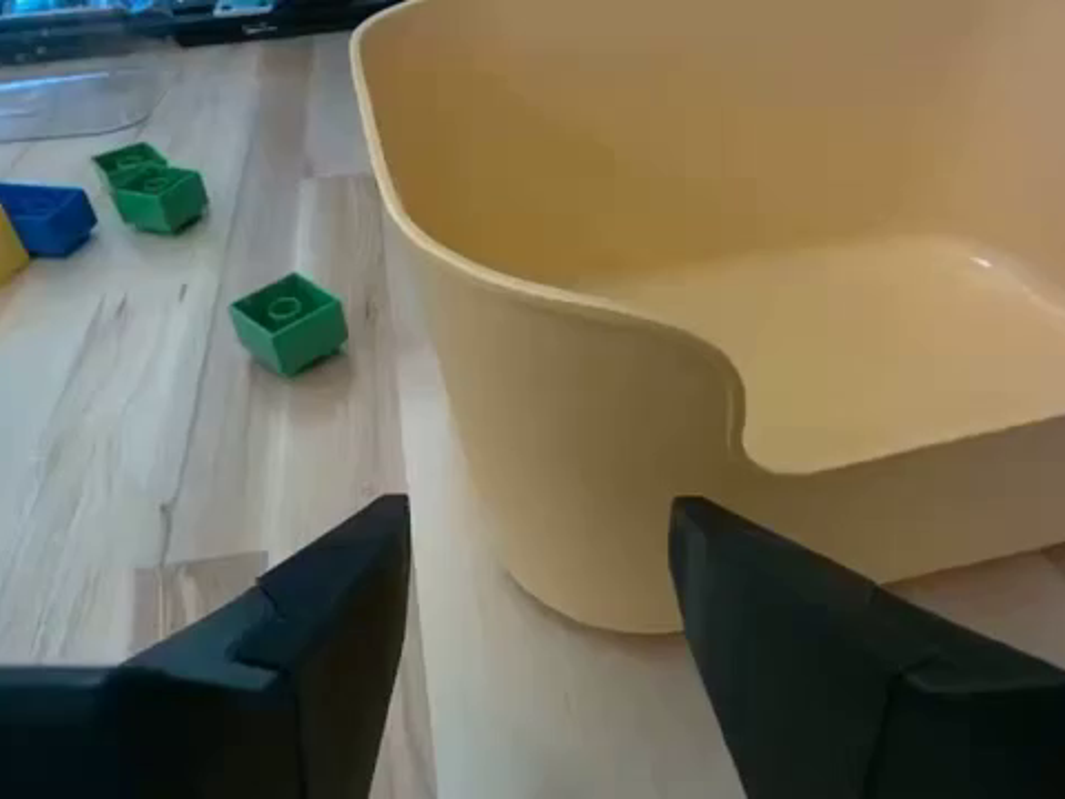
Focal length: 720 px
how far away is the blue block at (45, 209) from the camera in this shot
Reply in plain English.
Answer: The camera sees the blue block at (45, 209) at a depth of 12.8 in.
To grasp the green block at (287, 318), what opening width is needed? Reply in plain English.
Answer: The estimated width of the green block at (287, 318) is 1.4 in.
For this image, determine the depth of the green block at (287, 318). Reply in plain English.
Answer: The green block at (287, 318) appears at a camera distance of 9.9 in.
